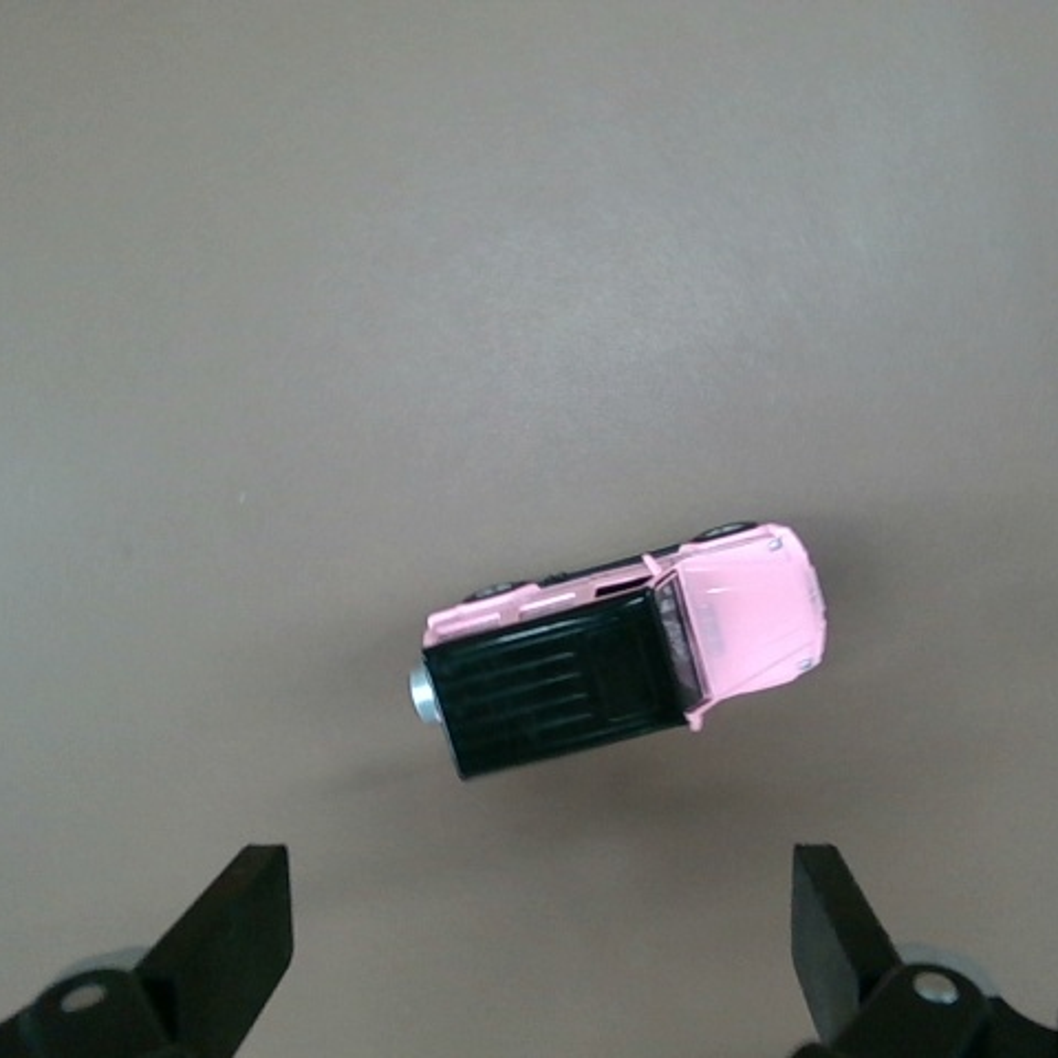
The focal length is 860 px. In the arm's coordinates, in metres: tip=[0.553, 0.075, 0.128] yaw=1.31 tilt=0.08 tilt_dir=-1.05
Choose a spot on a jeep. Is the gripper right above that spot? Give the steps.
Jeep: at (629, 649)
Where the gripper would land: (579, 708)
Gap right in the image ≈ 0.015 m
Gap up in the image ≈ 0.017 m
Image right, in the arm's axes = (cos(yaw), sin(yaw)) = (cos(1.31), sin(1.31)) = (0.258, 0.966)
Image up, in the arm's axes = (-sin(yaw), cos(yaw)) = (-0.966, 0.258)
Move = gap right · image right + gap up · image up = 0.015 · (0.258, 0.966) + 0.017 · (-0.966, 0.258) = (-0.013, 0.019) m
New position = tip + move = (0.553, 0.075) + (-0.013, 0.019) = (0.540, 0.094) m
Distance to move = √((-0.013)² + 0.019²) = 0.023 m
Lined up (within 0.02 m)? 0.023 ≥ 0.02, so no
